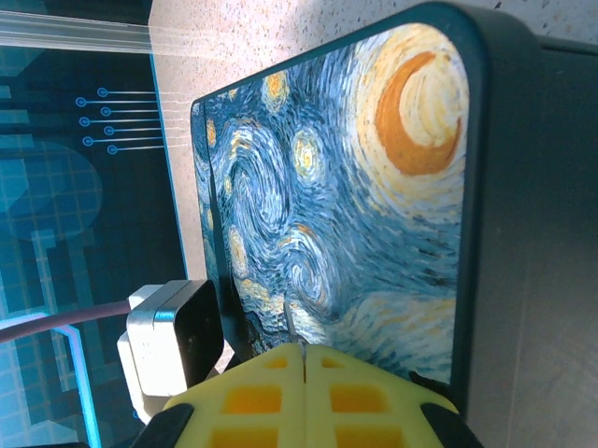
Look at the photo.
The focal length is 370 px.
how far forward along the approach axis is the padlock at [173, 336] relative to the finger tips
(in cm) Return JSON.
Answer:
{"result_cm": 4.7}
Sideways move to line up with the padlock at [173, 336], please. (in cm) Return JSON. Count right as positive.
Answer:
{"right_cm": -5.4}
